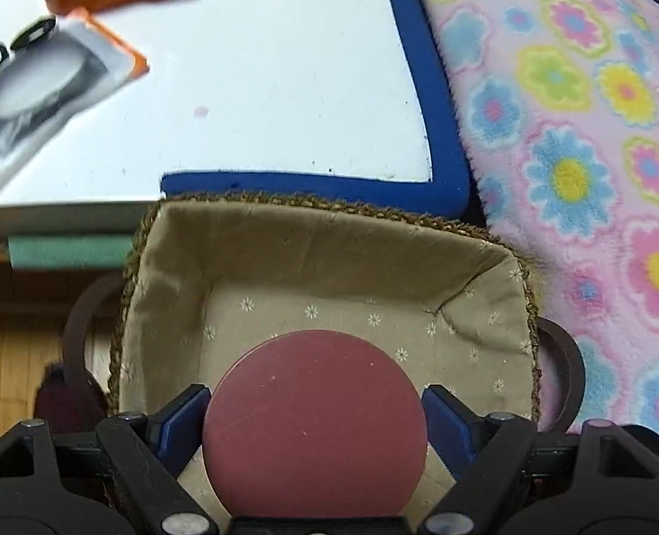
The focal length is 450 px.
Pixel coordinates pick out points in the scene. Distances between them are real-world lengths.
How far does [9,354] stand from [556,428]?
597 mm

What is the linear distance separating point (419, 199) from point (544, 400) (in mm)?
155

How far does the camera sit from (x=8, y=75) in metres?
0.269

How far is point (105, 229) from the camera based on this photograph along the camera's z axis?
29.5 cm

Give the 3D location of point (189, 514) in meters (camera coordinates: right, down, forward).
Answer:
(-0.022, 0.039, 0.060)

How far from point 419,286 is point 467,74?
0.582 ft

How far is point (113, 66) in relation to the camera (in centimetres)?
29.2

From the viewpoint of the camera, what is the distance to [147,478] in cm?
7.0

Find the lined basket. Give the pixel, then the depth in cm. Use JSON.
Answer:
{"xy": [317, 233], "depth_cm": 25.6}

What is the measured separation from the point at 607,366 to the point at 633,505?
202 mm

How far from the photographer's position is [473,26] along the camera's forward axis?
0.328 metres

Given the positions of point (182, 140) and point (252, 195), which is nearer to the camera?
point (252, 195)

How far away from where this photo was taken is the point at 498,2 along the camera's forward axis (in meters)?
0.320

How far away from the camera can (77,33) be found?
0.968ft

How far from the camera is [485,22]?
32.0 cm

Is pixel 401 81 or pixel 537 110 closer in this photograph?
pixel 537 110

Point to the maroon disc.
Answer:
(317, 426)

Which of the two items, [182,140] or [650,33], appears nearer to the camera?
[182,140]

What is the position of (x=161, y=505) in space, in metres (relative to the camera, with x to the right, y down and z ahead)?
(-0.027, 0.038, 0.062)
